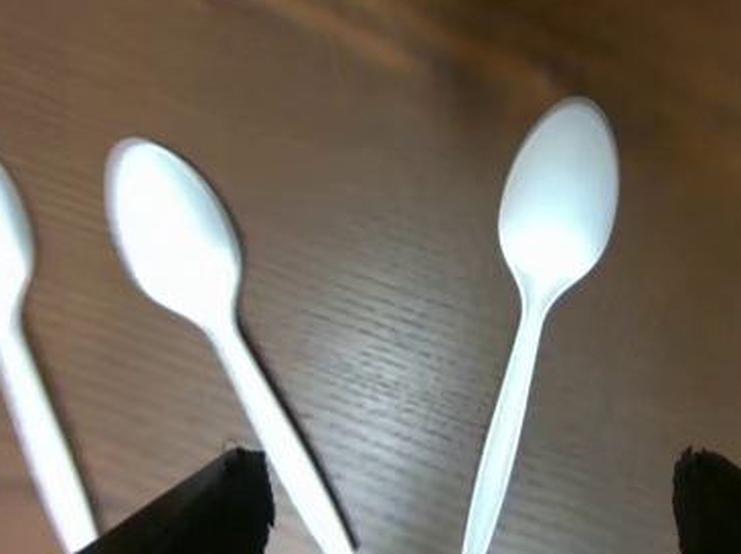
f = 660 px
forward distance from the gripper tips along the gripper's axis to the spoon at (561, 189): 13.1 centimetres
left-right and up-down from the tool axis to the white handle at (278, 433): left 6.7 centimetres / down 9.1 centimetres
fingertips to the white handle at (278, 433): 16.1 centimetres
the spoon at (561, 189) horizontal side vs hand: right
